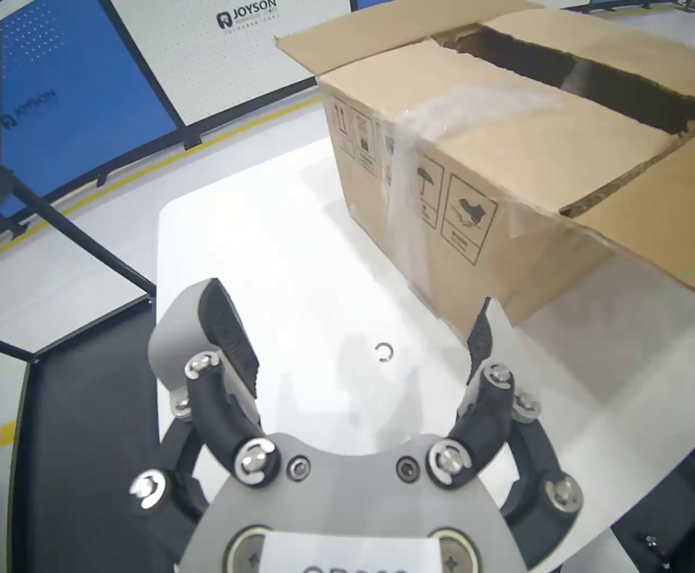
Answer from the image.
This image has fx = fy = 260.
### Depth reading at the point at (130, 467)?
about 40.8 cm

### How far apart are the table located at (261, 227) and the point at (112, 413) in real space, point to point?
about 47.1 cm

### distance from the point at (254, 434) to the point at (139, 93)?
about 244.1 cm

### What's farther from the viewpoint: the point at (271, 36) or the point at (112, 413)?
the point at (271, 36)

### Determine the additional camera distance of the point at (207, 132) over the point at (254, 434).
about 188.3 cm

